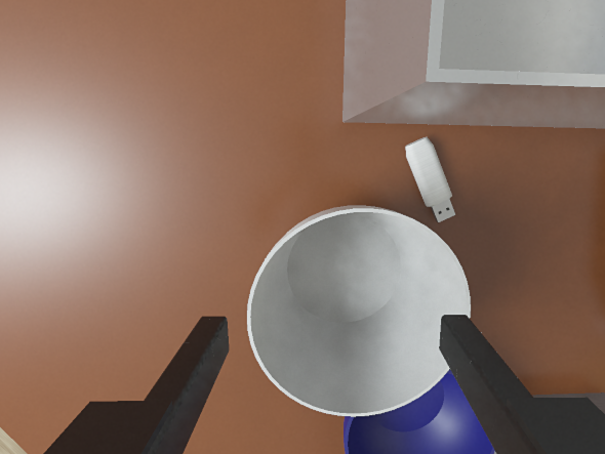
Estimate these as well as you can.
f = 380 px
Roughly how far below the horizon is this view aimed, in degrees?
78

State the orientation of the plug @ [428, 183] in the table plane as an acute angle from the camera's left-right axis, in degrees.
65

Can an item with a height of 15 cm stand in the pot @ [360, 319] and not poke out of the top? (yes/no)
no

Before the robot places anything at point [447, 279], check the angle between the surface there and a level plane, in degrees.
82

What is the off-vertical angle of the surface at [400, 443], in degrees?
49

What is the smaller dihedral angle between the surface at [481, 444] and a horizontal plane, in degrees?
82

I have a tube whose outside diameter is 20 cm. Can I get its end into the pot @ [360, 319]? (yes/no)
no

